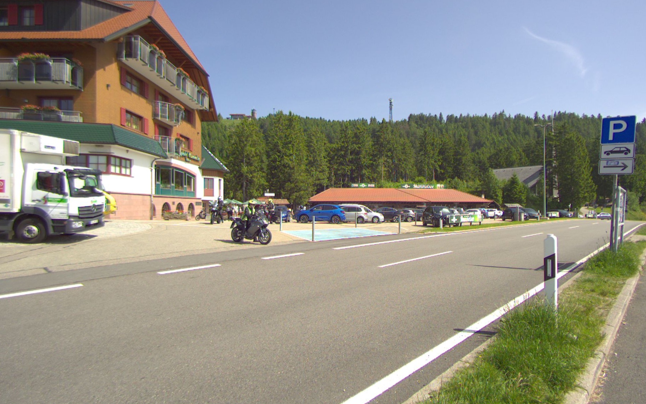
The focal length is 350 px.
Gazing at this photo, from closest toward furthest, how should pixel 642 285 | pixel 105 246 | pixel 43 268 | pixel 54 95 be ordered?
pixel 642 285 → pixel 43 268 → pixel 105 246 → pixel 54 95

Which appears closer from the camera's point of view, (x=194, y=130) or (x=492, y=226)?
(x=492, y=226)

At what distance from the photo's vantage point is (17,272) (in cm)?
807

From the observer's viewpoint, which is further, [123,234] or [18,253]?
[123,234]

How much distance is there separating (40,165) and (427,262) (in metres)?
12.9

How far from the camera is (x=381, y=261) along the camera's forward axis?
8702mm

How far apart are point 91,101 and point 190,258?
19804 millimetres

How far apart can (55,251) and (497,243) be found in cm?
1437

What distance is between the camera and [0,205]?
38.5ft

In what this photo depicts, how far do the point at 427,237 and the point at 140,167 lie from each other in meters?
22.4

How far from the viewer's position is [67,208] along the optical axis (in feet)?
39.9

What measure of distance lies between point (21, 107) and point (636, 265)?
3243cm

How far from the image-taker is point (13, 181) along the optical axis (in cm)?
1185

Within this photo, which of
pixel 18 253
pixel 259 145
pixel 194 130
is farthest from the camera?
pixel 259 145

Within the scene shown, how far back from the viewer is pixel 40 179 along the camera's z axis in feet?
41.5

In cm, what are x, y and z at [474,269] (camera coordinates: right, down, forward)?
(334, 144, 762)

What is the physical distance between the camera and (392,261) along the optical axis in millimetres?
8715

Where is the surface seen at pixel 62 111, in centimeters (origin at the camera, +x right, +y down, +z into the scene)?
(-1681, -556, 2281)

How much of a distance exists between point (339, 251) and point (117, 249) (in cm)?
688

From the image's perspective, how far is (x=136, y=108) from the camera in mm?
28502

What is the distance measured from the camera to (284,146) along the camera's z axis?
70.1 meters

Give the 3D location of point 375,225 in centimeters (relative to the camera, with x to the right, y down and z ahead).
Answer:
(342, 150, 2258)
